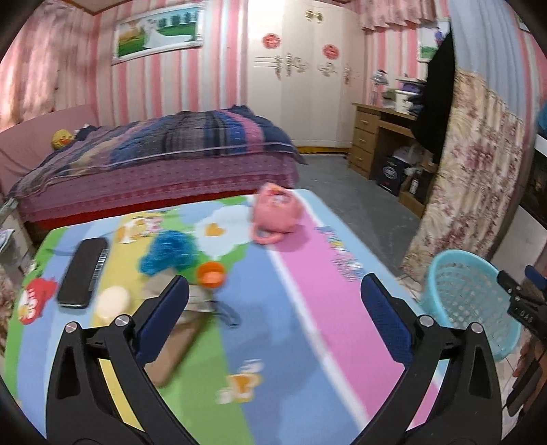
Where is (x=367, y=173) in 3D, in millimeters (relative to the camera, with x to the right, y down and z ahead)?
(944, -448, 1950)

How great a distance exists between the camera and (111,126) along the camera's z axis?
213.9cm

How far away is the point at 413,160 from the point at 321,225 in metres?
1.69

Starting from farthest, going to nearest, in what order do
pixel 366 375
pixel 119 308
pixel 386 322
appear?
1. pixel 119 308
2. pixel 366 375
3. pixel 386 322

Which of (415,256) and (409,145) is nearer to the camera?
(415,256)

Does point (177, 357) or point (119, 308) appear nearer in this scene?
point (177, 357)

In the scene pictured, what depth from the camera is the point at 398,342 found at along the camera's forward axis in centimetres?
6.3

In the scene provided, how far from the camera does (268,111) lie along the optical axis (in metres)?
2.19

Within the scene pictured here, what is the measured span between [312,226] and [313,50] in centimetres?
253.2

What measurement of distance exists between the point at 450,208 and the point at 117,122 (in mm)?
3516

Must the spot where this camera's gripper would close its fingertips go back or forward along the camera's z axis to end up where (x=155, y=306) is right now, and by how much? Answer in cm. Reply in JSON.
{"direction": "back", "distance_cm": 5.5}

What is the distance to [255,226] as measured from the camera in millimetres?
353

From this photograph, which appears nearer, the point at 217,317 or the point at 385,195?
the point at 217,317

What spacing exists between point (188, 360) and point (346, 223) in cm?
125.5

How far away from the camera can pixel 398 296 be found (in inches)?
9.97

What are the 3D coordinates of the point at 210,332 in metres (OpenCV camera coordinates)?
(-0.072, 0.132, 0.209)

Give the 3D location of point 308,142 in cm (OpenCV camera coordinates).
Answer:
(44.0, -94.9, 251.7)

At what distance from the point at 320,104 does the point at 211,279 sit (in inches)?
101.41

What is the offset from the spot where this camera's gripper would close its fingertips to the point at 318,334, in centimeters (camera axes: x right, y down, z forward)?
(5.2, 10.0, 8.2)

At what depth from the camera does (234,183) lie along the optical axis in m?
1.08

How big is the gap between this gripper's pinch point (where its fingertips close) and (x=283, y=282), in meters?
0.16

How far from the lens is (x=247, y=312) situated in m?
0.24

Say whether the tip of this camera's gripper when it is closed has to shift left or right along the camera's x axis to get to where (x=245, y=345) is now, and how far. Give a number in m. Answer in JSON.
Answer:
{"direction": "left", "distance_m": 0.030}

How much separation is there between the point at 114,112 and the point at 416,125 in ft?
11.42

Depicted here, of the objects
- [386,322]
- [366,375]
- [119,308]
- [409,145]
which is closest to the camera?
[386,322]

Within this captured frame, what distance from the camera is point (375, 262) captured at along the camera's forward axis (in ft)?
1.03

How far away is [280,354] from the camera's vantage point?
0.19 metres
